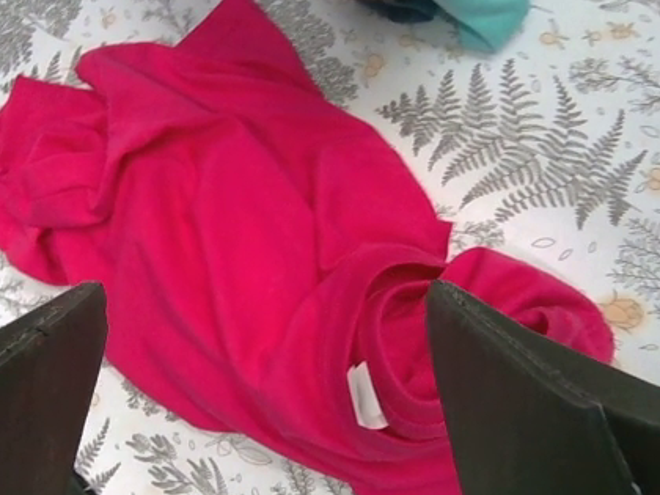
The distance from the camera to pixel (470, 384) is 0.12 m.
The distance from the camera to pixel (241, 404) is 0.35 m.
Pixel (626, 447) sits 0.07 m from the camera.
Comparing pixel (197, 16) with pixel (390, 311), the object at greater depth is pixel (197, 16).
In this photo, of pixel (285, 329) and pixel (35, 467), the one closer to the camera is pixel (35, 467).
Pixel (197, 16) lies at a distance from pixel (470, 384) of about 0.39 m.
